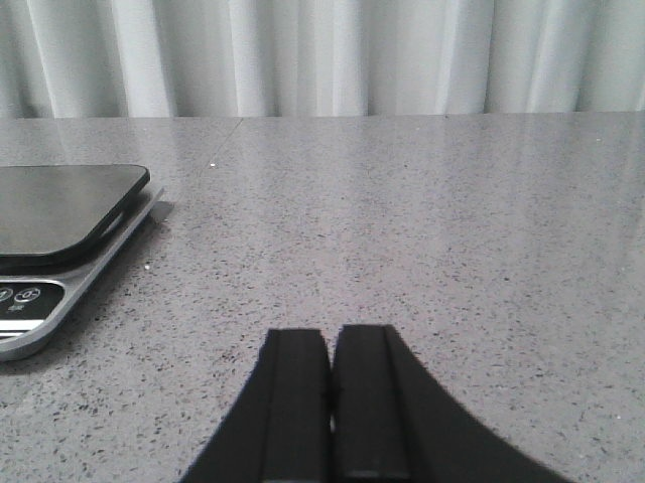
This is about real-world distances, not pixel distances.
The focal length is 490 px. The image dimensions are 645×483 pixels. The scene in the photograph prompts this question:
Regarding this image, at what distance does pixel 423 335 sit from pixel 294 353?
0.171m

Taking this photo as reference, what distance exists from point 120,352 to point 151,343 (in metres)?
0.015

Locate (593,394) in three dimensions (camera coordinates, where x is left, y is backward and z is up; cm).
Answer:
(-11.8, -21.5, -7.1)

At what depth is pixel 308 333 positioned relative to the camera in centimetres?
10.2

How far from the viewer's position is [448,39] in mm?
642

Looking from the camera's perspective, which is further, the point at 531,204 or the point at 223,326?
the point at 531,204

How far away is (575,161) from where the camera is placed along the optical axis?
19.18 inches

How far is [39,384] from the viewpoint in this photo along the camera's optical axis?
0.747 ft

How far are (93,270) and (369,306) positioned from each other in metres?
0.155

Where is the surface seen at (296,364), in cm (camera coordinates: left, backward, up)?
(0.4, -9.1, -2.5)

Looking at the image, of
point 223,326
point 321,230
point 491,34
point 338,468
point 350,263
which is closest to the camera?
point 338,468

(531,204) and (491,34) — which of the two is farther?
(491,34)

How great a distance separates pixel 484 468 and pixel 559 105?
27.75 inches

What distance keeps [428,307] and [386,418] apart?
0.666 ft

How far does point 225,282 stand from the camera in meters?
0.303

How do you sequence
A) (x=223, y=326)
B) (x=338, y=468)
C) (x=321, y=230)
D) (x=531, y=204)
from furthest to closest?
(x=531, y=204) → (x=321, y=230) → (x=223, y=326) → (x=338, y=468)

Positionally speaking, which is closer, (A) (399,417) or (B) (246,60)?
(A) (399,417)

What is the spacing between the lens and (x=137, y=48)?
2.150ft

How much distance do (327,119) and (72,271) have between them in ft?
1.496

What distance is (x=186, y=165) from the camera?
0.504 meters

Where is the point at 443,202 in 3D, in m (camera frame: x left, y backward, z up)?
(-0.102, -0.405, 0.022)

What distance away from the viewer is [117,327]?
0.868 ft

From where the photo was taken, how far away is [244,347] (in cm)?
24.7
